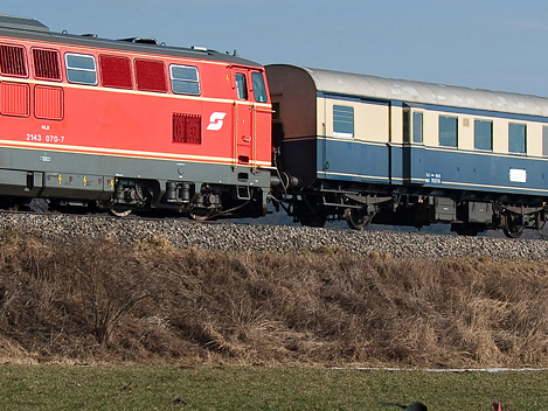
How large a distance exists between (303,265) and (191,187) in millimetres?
3740

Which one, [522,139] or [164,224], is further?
[522,139]

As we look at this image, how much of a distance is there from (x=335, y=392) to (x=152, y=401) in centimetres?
363

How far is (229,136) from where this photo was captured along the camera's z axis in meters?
31.7

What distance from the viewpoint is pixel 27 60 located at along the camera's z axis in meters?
27.6

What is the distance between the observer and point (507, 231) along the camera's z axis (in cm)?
3925

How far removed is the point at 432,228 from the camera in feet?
168

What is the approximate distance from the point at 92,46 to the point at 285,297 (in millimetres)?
7562

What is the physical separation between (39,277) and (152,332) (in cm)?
286

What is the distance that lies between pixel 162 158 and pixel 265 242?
3.37 m

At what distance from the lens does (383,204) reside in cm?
3588

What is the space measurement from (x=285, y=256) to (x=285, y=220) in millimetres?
33074

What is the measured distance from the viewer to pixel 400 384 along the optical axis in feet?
70.7

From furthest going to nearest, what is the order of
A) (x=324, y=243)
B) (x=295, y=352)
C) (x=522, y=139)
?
(x=522, y=139), (x=324, y=243), (x=295, y=352)

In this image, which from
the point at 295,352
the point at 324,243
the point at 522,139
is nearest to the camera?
the point at 295,352

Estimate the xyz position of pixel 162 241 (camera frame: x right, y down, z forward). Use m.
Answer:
(-2.70, 0.86, 29.01)

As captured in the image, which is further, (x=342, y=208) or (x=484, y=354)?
(x=342, y=208)

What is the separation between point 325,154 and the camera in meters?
33.5

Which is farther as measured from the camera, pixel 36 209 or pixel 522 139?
pixel 522 139

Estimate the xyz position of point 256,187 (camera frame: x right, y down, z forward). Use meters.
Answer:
(-0.49, -0.49, 32.89)

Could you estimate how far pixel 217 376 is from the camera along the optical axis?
21697mm

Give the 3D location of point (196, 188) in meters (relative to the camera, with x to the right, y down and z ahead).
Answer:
(-2.04, -0.44, 31.65)

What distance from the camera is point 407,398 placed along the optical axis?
19.2m
